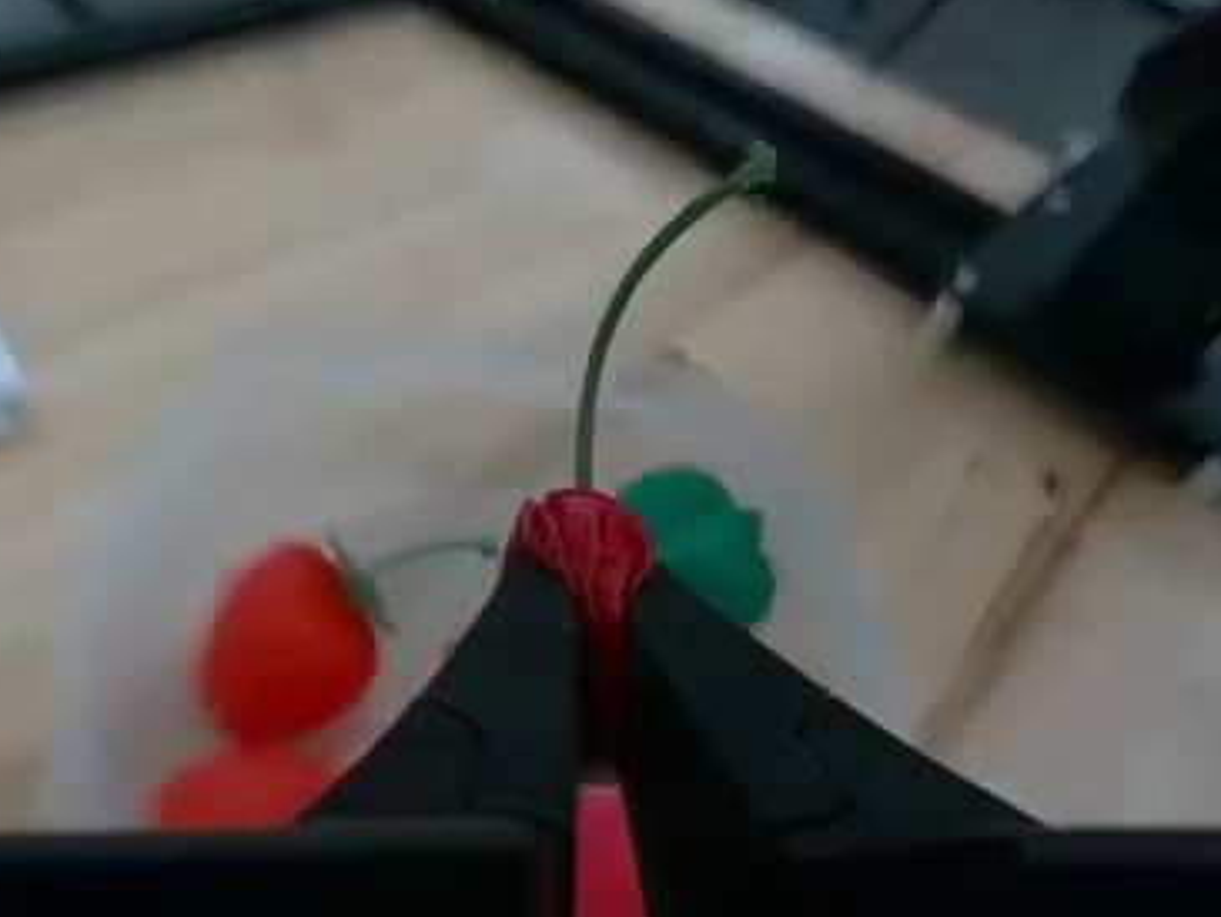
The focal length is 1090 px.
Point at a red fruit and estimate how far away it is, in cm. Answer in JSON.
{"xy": [292, 640], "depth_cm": 22.5}
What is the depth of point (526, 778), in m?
0.064
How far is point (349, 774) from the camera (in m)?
0.065
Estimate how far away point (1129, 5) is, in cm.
345.6
